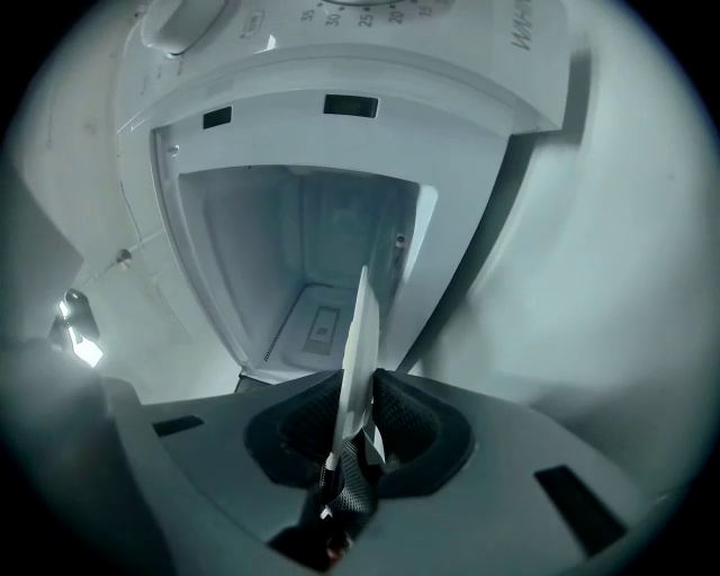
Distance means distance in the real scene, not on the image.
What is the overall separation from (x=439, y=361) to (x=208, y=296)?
0.775 ft

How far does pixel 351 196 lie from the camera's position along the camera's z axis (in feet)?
1.007

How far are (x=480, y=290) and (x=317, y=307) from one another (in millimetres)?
350

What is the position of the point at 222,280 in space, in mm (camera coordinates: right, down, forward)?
(-145, -9, 151)

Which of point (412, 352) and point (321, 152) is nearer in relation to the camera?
point (321, 152)

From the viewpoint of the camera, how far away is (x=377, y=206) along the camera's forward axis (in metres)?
0.315

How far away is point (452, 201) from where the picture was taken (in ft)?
0.268

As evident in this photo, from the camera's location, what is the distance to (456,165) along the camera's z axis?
0.070 m

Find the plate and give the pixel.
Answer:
(360,325)

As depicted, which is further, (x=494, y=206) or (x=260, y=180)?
(x=260, y=180)

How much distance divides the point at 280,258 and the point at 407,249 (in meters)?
0.275

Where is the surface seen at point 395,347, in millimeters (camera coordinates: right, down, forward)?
(35, 58, 165)

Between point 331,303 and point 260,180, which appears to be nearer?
point 260,180

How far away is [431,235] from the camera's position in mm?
96

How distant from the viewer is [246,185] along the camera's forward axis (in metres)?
0.157

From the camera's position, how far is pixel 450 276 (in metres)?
0.109

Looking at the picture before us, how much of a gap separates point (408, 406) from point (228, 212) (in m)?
0.220

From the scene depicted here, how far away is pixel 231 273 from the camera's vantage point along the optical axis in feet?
0.548
